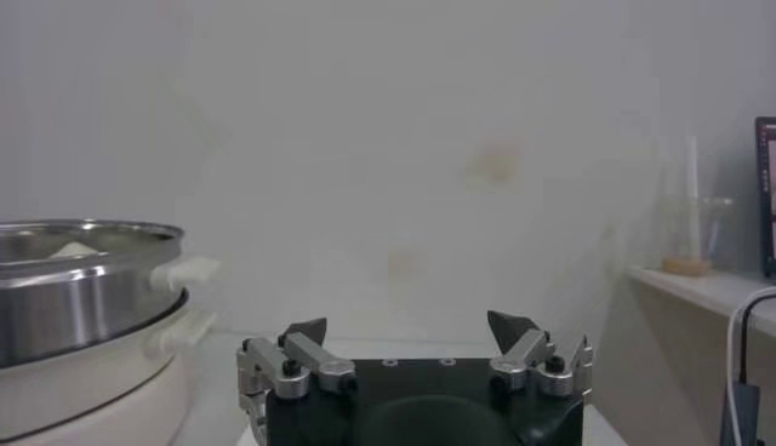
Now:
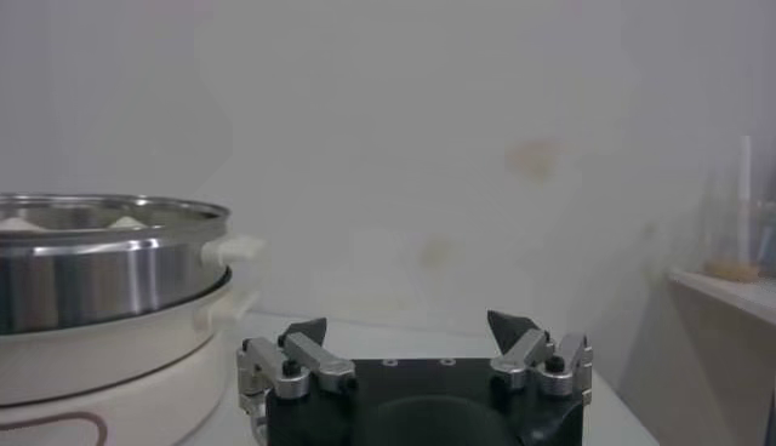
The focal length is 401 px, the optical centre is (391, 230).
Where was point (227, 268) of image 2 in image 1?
[183, 290]
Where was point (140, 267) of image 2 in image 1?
[84, 297]
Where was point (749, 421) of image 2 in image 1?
[710, 409]
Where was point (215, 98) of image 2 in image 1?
[171, 116]
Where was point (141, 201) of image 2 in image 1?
[88, 225]
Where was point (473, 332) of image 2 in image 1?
[444, 340]
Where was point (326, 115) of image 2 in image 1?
[287, 129]
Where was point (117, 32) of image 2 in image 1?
[64, 50]
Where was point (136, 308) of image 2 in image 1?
[81, 340]
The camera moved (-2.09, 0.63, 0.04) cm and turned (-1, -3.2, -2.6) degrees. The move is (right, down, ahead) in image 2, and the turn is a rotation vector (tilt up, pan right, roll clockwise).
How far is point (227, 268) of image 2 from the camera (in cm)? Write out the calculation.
Match in image 1: (183, 290)
Lens distortion: small
Without the rotation = (183, 290) rotated by (1, 3.2, 2.6) degrees = (209, 273)
Parallax in x = 209 - 227 = -18 px
Pixels from centre = 209 - 391 = -182 px
Depth = (focal length * move right - pixels from centre * move ahead) / parallax = (401 * (-2.09) - (-182) * 0.04) / (-18) = (-838.09 - (-7.28)) / (-18) = -830.81 / (-18) = 46.2 cm
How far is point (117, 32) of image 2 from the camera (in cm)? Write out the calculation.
Match in image 1: (64, 50)
Lens distortion: small
Without the rotation = (64, 50) rotated by (1, 3.2, 2.6) degrees = (105, 36)
Parallax in x = 105 - 117 = -12 px
Pixels from centre = 105 - 391 = -286 px
Depth = (focal length * move right - pixels from centre * move ahead) / parallax = (401 * (-2.09) - (-286) * 0.04) / (-12) = (-838.09 - (-11.44)) / (-12) = -826.65 / (-12) = 68.9 cm
